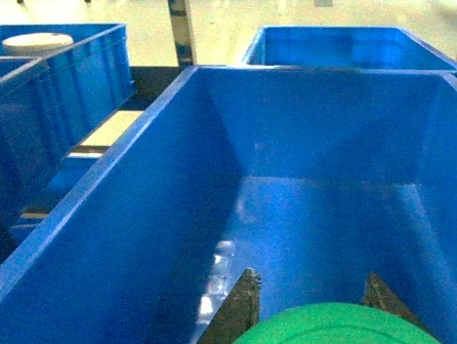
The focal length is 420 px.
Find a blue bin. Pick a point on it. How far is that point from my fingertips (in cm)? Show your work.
Where the fingertips would meet: at (307, 285), depth ≈ 10.1 cm
Blue bin: at (372, 47), depth ≈ 94.1 cm
Forward = object depth - fingertip depth = 94.1 - 10.1 = 84.0 cm
Right of the fingertips ≈ 22.4 cm
Down from the fingertips ≈ -35.2 cm
Total distance = sqrt(forward^2 + right^2 + down^2) = sqrt(84.0^2 + 22.4^2 + (-35.2)^2) = 93.8 cm
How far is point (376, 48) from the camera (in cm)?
94.1
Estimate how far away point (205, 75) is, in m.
0.564
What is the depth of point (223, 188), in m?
0.608
